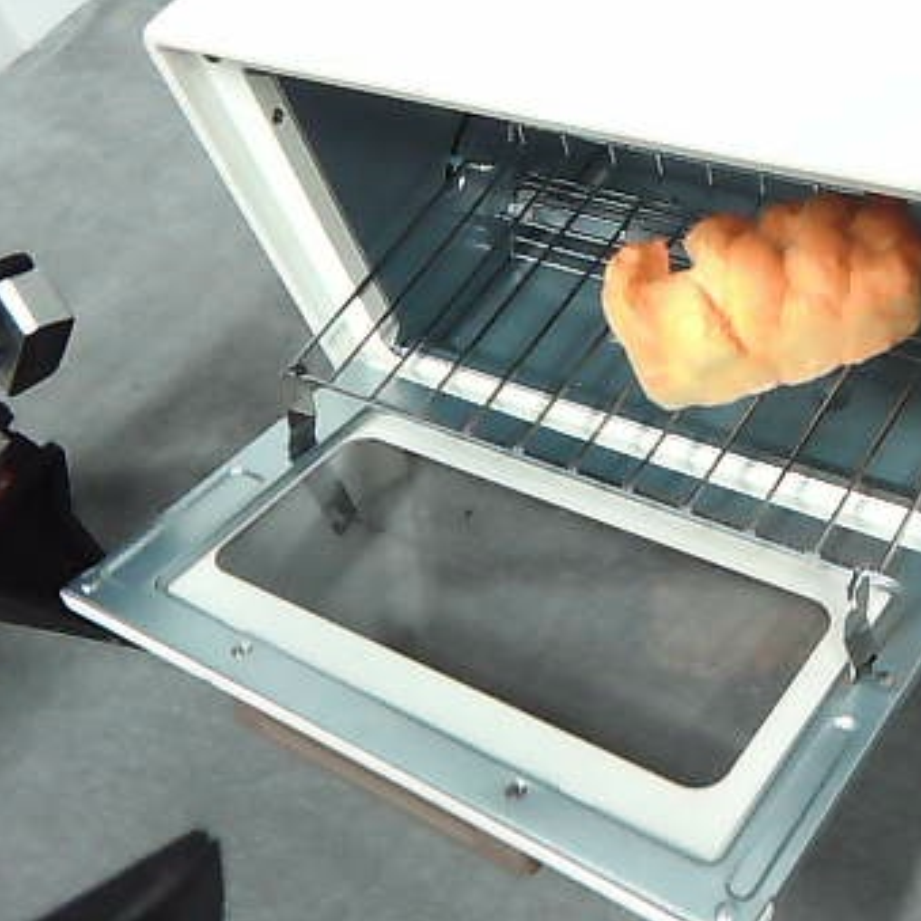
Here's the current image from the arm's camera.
Where in the image can you see an orange-golden bread?
<772, 294>
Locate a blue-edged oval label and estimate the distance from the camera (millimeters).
This photo doesn't show any blue-edged oval label.
Does this frame include the cream-white oven?
yes
